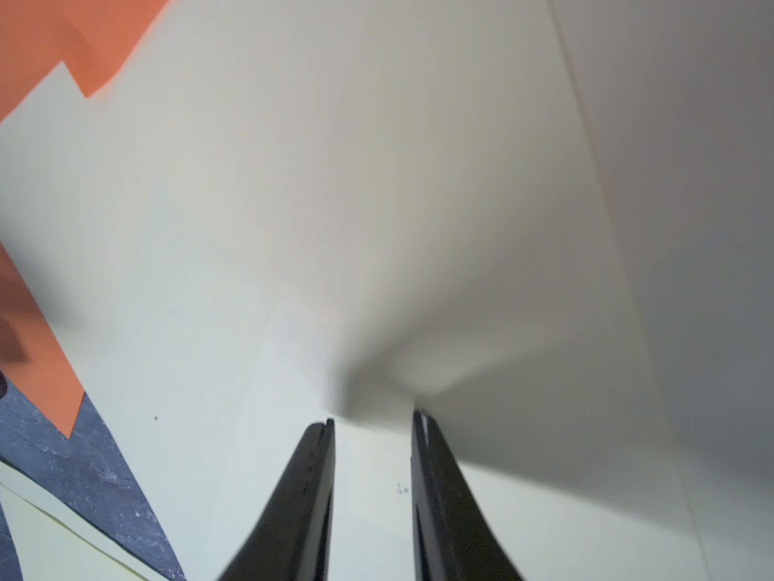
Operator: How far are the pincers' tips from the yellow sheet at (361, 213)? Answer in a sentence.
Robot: The separation between the fingertips and the yellow sheet at (361, 213) measures 5.9 centimetres.
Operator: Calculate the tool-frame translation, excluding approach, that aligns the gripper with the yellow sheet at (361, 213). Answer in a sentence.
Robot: The in-plane displacement from the gripper axis to the yellow sheet at (361, 213) amounts to 0.2 centimetres to the left and 5.6 centimetres up.
